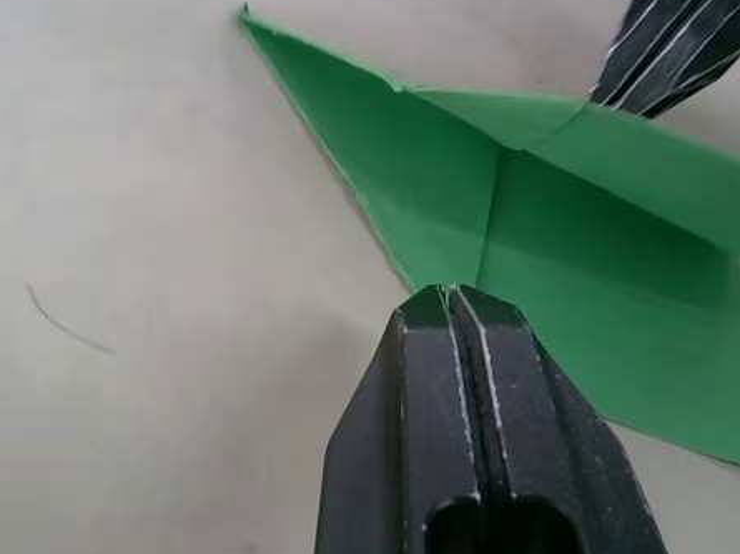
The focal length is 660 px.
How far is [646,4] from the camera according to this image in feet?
0.468

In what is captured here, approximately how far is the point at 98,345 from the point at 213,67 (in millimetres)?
73

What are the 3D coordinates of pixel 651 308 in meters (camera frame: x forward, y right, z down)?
(0.140, 0.061, 0.007)

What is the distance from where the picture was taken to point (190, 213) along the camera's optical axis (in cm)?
12.8

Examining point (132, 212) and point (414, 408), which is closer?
point (414, 408)

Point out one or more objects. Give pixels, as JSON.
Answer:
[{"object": "green wedge", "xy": [564, 228]}]

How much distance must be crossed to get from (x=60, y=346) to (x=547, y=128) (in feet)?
0.329

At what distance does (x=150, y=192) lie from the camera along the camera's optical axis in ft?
0.421

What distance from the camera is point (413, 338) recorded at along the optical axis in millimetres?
72

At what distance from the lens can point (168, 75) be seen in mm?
146

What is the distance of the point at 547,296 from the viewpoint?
5.19 inches

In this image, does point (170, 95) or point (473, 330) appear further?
point (170, 95)

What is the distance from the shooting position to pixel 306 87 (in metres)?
0.152

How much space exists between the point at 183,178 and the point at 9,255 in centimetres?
3.4

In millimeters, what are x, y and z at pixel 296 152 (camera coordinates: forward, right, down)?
(142, -16, -27)

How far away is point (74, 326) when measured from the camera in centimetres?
11.1

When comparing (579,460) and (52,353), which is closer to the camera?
(579,460)
